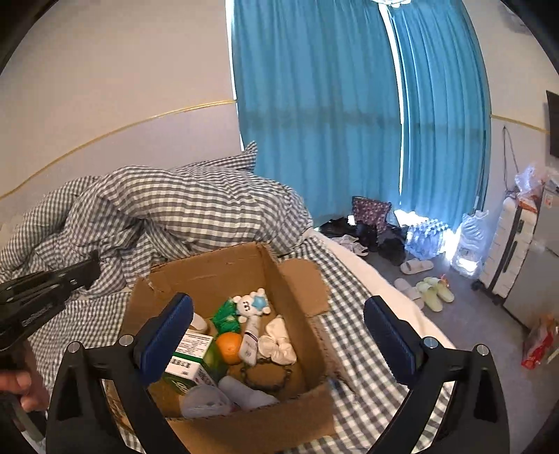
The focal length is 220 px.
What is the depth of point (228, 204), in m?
0.42
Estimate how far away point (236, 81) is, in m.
1.17
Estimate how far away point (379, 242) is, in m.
1.64
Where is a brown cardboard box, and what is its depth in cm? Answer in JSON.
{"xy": [220, 275], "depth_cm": 39.6}
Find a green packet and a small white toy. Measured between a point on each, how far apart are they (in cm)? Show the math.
Green packet: at (196, 361), depth ≈ 23.2 cm
Small white toy: at (255, 303), depth ≈ 39.4 cm
Offset across the image ≈ 7.2 cm
Depth offset = 39.4 - 23.2 = 16.2 cm
Total distance = √(offset across the image² + depth offset²) = √(7.2² + 16.2²) = 17.7 cm
